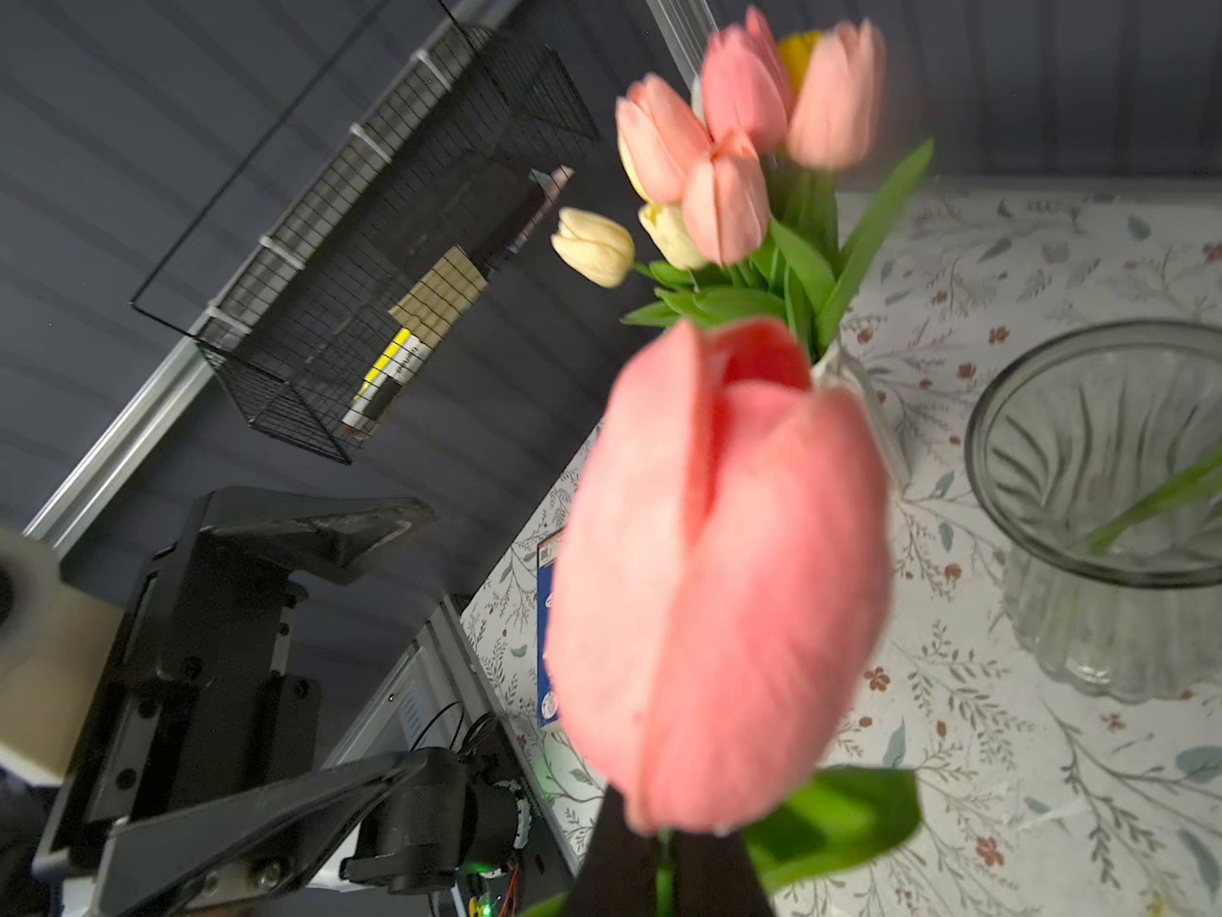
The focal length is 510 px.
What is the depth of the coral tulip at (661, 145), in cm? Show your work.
True size ≈ 3.8 cm
Opposite edges: (624, 97), (686, 178)
Size in the image = √((686 − 624)² + (178 − 97)²) = 102 px
Depth = focal length × true size / size in the image = 510 × 3.8 / 102 = 19.0 cm
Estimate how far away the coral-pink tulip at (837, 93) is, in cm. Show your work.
True size ≈ 2.9 cm
Opposite edges: (802, 84), (880, 105)
Size in the image = √((880 − 802)² + (105 − 84)²) = 81 px
Depth = focal length × true size / size in the image = 510 × 2.9 / 81 = 18.3 cm
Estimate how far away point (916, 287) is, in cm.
51.7
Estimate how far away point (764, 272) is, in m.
0.258
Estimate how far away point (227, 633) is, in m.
0.198
